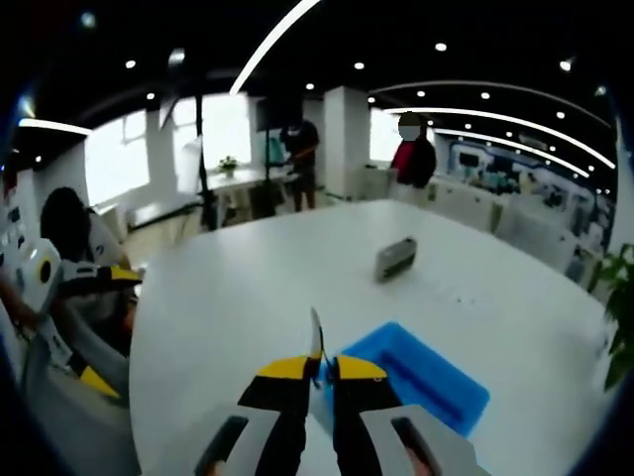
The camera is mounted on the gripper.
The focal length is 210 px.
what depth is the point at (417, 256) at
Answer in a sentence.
I'd say 52.7 centimeters.

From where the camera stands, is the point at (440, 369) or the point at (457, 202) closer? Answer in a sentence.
The point at (440, 369) is nearer.

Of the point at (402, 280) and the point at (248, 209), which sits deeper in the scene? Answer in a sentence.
I'd go with the point at (248, 209).

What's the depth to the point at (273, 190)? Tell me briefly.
Around 221.4 centimeters.

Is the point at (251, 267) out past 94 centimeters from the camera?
Nope.

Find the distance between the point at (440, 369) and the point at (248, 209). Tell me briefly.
295.5 centimeters or so.

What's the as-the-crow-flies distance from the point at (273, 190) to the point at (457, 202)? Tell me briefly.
Straight line: 218.1 centimeters.

